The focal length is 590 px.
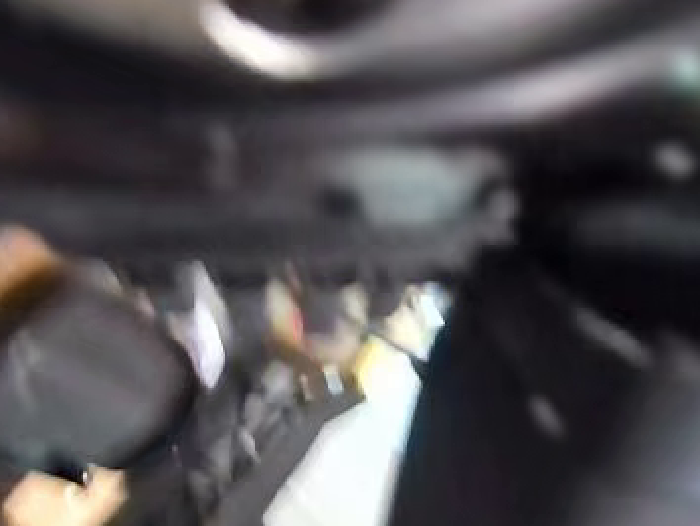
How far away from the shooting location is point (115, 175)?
5.1cm

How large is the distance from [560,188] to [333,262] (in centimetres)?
2.2

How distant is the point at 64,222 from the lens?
0.188ft

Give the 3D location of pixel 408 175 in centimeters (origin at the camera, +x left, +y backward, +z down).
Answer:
(-0.5, -5.4, -0.7)

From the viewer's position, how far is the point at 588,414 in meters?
0.05

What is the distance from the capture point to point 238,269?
0.218 feet

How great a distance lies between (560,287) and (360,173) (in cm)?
2.1

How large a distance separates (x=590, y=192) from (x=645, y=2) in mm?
15

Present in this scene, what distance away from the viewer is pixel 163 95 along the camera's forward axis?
0.05m

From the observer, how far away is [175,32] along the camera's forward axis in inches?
1.79

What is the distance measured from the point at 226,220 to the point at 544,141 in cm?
2.8

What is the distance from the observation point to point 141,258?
0.07 meters

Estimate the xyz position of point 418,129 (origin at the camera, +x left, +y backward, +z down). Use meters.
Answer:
(-0.005, -0.050, -0.010)

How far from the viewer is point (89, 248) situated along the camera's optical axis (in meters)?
0.06

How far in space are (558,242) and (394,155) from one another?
0.062 ft

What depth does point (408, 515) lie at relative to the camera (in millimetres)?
64

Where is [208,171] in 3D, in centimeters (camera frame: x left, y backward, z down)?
(1.2, -5.1, -0.8)
